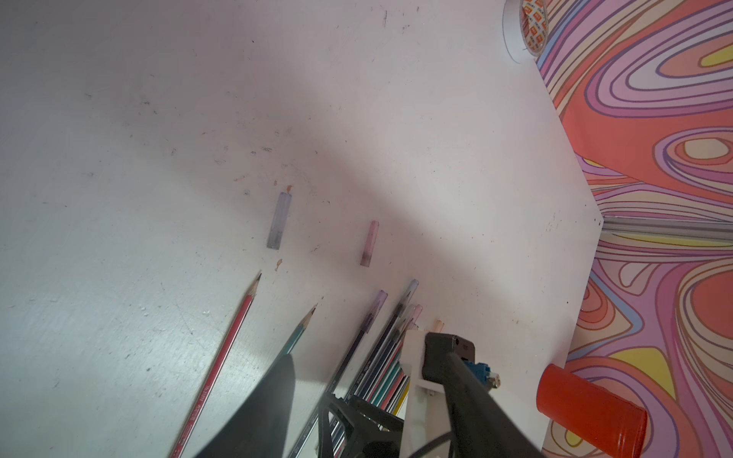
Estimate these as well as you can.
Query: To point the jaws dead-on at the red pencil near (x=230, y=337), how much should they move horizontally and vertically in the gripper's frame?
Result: left by 11.1 centimeters and down by 8.1 centimeters
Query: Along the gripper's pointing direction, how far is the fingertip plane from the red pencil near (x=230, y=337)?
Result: 8.3 centimeters
